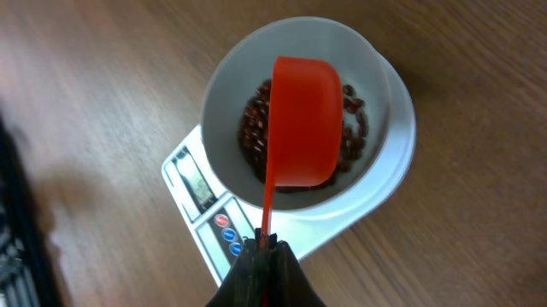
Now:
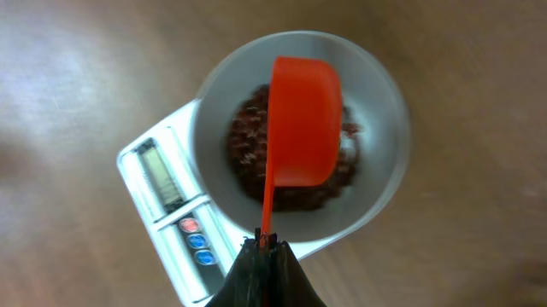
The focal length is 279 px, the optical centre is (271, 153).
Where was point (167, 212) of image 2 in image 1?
[201, 212]
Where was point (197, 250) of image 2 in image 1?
[230, 242]
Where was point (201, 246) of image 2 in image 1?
[232, 239]
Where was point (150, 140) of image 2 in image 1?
[185, 147]
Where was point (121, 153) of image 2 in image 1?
[162, 166]
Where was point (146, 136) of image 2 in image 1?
[181, 145]
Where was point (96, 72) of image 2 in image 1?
[140, 103]
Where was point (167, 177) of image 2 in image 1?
[201, 179]
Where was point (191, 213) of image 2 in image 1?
[222, 209]
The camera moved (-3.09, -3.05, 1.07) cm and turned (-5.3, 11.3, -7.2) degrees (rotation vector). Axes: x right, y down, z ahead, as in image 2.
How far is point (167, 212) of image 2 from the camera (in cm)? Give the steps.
Same point in image 1: (201, 212)
Lens distortion: small
With the camera's turn undone = (201, 212) rotated by (5.3, -11.3, 7.2) degrees = (134, 176)
Disparity in y = 176 − 212 = -36 px
Pixels from centre = 176 − 153 = 23 px
Depth = (focal length × move down − pixels from centre × move ahead) / disparity = (279 × (-3.05) − 23 × 1.07) / (-36) = (-850.95 − 24.61) / (-36) = -875.56 / (-36) = 24.3 cm
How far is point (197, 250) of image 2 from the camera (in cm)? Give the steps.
Same point in image 1: (230, 242)
Lens distortion: small
With the camera's turn undone = (230, 242) rotated by (5.3, -11.3, 7.2) degrees = (163, 209)
Disparity in y = 209 − 250 = -41 px
Pixels from centre = 209 − 153 = 56 px
Depth = (focal length × move down − pixels from centre × move ahead) / disparity = (279 × (-3.05) − 56 × 1.07) / (-41) = (-850.95 − 59.92) / (-41) = -910.87 / (-41) = 22.2 cm
